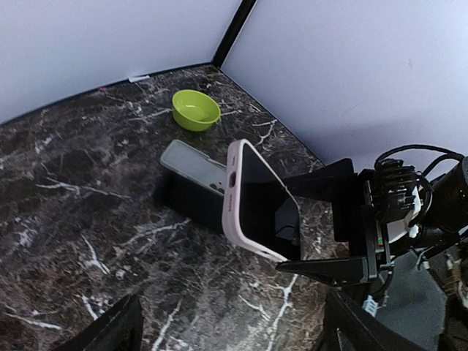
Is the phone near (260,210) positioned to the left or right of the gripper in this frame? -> right
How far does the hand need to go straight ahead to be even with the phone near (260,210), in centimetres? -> 9.2
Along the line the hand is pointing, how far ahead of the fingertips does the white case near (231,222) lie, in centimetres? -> 6.1
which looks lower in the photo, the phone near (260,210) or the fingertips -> the fingertips
